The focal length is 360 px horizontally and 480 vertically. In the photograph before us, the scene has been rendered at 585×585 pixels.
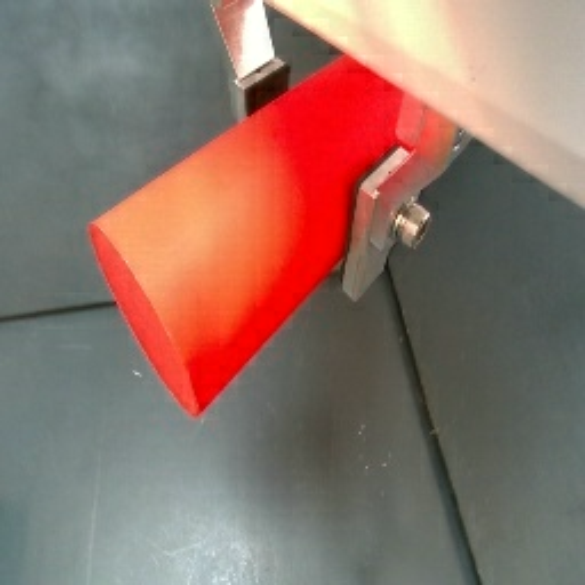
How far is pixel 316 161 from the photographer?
0.381 feet

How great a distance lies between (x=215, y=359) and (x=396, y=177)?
67mm

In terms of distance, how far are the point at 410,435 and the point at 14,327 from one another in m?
0.34

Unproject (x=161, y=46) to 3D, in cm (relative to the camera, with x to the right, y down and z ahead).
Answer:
(-9.8, -14.7, 27.9)

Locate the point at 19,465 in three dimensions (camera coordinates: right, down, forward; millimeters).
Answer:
(-196, 94, 260)

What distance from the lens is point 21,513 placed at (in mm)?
247

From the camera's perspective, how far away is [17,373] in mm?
291

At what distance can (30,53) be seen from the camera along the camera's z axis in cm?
27.2

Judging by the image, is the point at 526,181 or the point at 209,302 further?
the point at 526,181

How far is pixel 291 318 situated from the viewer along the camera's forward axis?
31.6 centimetres

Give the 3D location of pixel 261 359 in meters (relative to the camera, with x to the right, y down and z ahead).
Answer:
(-0.020, 0.040, 0.298)

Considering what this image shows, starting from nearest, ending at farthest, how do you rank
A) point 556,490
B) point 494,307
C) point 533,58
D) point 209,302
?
point 533,58 < point 209,302 < point 556,490 < point 494,307

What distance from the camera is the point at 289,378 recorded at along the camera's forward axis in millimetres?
292

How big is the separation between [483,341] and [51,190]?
347mm

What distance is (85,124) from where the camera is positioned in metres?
0.28

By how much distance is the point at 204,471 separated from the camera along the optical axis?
26.0 centimetres

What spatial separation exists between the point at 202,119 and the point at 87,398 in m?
0.19

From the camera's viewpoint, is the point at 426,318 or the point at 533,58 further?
the point at 426,318

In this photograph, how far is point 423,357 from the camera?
28.4cm

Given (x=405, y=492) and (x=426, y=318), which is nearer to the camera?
(x=405, y=492)

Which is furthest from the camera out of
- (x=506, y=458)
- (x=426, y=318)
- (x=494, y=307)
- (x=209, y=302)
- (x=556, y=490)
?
(x=426, y=318)

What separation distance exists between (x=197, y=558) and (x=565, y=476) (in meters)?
0.23

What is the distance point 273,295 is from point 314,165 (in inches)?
1.37
